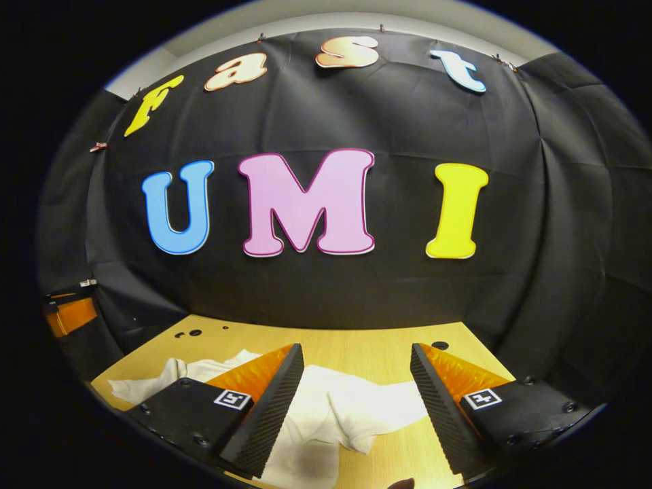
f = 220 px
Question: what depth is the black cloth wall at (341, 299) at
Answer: 25.2 inches from the camera.

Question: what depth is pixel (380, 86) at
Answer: 19.1 inches from the camera.

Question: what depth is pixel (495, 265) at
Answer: 21.9 inches from the camera.

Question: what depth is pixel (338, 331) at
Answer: 27.1 inches from the camera.

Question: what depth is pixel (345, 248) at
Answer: 23.0 inches from the camera.

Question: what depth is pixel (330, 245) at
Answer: 23.1 inches from the camera.

